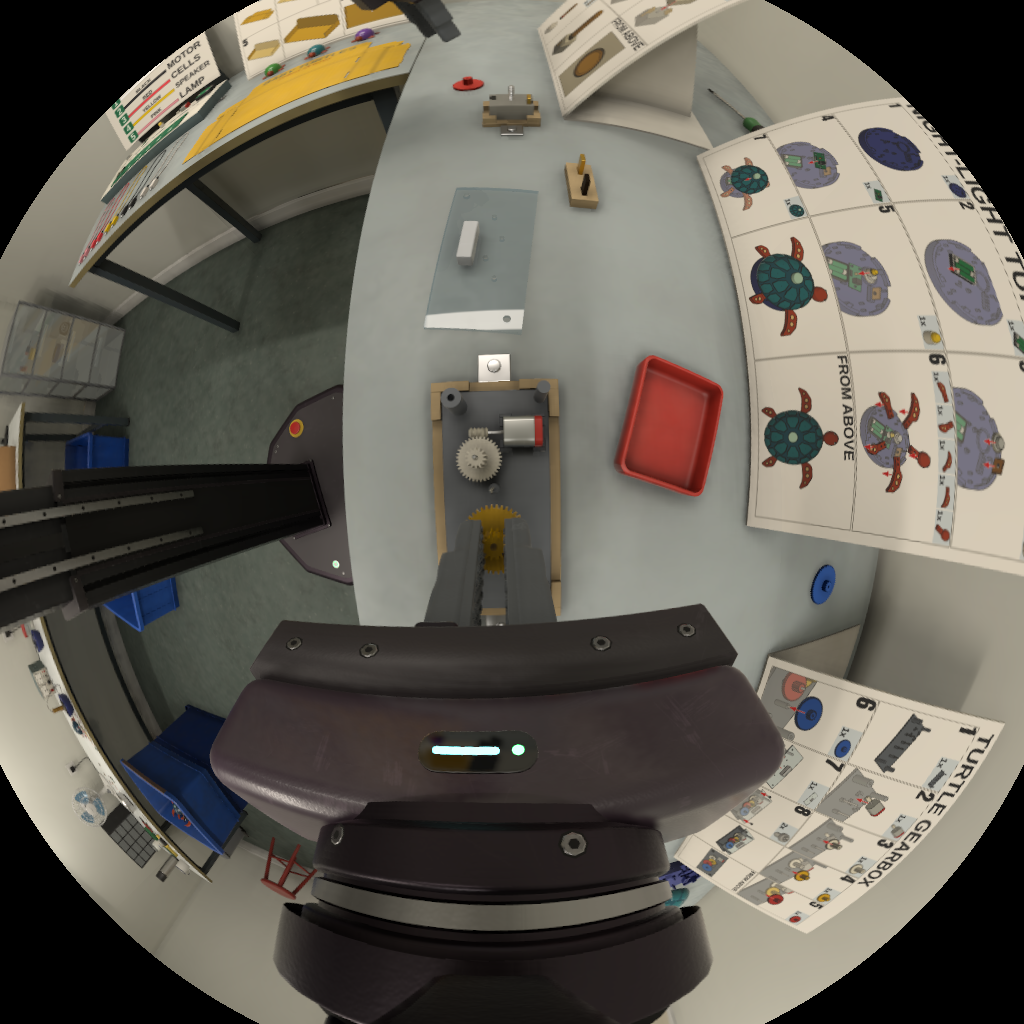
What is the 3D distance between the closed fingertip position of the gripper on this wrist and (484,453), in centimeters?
7.2

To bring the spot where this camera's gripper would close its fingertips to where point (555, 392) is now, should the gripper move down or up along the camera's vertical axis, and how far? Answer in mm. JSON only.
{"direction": "up", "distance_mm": 95}

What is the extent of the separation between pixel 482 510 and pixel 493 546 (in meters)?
0.019

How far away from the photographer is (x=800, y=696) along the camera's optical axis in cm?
22.3

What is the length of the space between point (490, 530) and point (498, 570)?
0.075 feet

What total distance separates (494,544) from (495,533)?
1.4 cm

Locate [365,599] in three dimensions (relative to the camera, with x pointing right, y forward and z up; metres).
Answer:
(-0.119, 0.256, -0.071)

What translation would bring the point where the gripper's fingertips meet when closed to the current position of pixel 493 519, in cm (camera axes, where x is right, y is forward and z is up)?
(-0.1, 0.6, 0.8)

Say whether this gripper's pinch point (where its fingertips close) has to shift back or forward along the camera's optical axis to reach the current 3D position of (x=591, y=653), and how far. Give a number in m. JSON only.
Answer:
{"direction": "back", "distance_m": 0.098}

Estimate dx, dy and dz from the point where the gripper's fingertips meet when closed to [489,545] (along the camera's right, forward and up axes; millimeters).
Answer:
(-2, -9, -3)

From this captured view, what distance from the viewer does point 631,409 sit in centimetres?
22.4

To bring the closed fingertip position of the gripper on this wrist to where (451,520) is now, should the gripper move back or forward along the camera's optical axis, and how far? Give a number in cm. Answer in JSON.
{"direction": "forward", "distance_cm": 7.5}

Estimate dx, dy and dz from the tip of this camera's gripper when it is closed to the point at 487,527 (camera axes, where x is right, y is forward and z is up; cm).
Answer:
(-0.4, 0.6, 0.4)

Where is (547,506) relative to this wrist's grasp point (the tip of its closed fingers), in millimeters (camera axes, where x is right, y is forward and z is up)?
(33, 74, 16)

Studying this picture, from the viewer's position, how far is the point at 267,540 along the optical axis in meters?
0.543

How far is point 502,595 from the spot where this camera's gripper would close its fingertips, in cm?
9.5

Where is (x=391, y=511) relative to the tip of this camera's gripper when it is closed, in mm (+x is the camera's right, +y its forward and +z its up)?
(-82, 85, 13)

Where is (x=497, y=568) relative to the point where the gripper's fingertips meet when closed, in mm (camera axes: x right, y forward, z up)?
(1, 9, -16)

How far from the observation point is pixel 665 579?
25.6 centimetres

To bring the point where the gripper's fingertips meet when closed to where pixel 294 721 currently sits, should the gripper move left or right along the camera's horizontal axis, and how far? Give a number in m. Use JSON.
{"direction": "left", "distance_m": 0.032}
